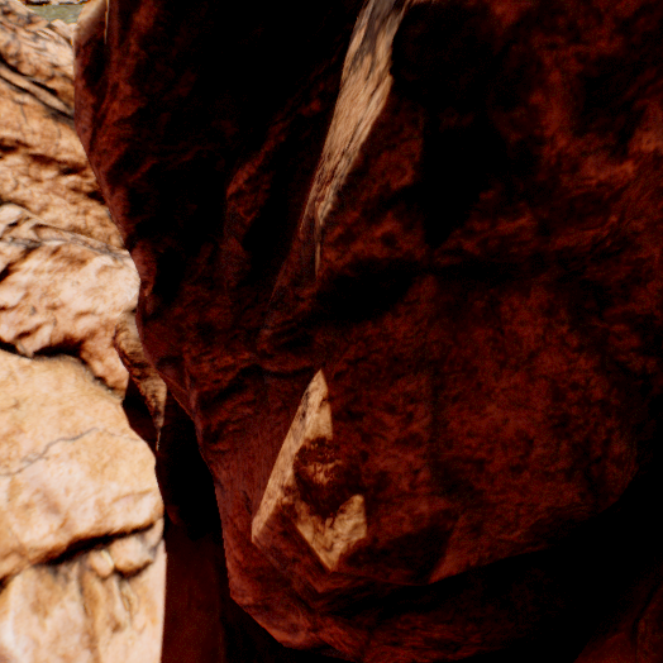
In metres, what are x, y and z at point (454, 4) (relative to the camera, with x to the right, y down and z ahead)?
(0.60, -1.59, 1.86)

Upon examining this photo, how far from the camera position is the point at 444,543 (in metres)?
3.16

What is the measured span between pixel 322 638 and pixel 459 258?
4529mm

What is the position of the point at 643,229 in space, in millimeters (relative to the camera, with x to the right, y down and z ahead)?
(2140, -710, 2788)

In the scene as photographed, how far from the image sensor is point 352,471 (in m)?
3.08

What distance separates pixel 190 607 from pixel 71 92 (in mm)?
21992

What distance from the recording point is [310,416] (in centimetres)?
334

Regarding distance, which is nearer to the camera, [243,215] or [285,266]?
[285,266]

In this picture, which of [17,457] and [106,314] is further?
[106,314]

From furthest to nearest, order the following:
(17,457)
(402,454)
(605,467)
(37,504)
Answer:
(17,457)
(37,504)
(605,467)
(402,454)

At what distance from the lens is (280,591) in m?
4.74

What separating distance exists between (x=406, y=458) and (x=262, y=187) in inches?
112

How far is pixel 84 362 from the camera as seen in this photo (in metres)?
13.1

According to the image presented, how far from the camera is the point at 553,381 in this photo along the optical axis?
3.11m

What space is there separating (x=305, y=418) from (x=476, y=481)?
1386 mm

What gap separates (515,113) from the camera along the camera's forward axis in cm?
211

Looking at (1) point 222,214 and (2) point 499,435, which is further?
(1) point 222,214

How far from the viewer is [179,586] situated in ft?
29.0

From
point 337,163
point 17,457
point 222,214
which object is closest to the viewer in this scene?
point 337,163

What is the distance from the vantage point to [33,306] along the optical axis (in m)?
13.4

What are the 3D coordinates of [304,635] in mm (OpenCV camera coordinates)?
(-322, 3471, 4921)

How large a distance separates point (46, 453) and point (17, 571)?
8.45ft

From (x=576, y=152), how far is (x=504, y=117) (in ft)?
1.45
